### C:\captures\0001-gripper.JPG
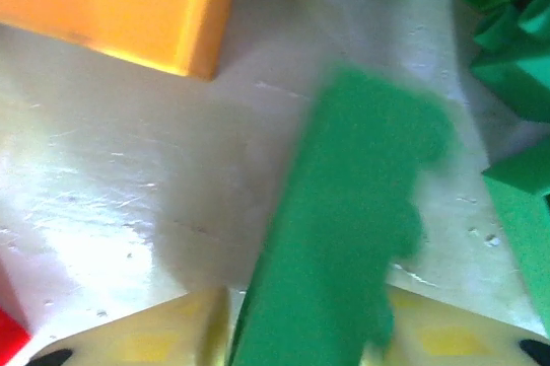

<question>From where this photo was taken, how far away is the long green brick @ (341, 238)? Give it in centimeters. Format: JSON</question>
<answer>{"answer_cm": 7.4}</answer>
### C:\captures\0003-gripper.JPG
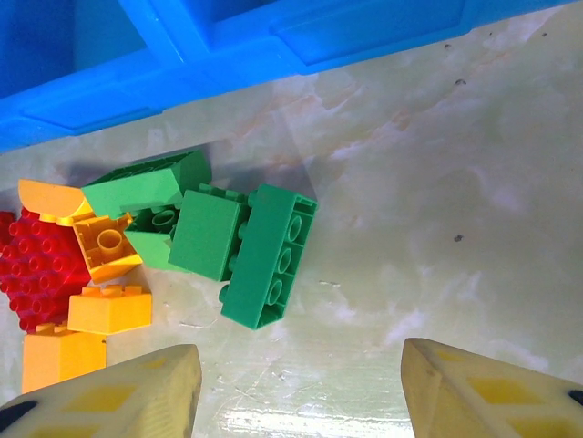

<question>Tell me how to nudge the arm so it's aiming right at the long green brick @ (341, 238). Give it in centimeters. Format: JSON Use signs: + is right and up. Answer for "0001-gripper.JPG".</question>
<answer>{"right_cm": 0.8, "up_cm": 2.6}</answer>
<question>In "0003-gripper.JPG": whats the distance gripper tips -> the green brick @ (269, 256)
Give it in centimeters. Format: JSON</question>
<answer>{"answer_cm": 6.8}</answer>
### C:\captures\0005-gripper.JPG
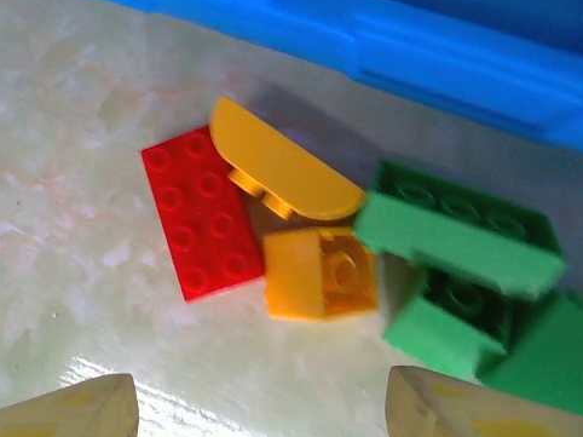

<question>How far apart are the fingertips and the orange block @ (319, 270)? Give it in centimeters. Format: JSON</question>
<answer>{"answer_cm": 7.3}</answer>
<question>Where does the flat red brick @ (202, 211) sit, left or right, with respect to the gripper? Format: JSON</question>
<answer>{"answer": "left"}</answer>
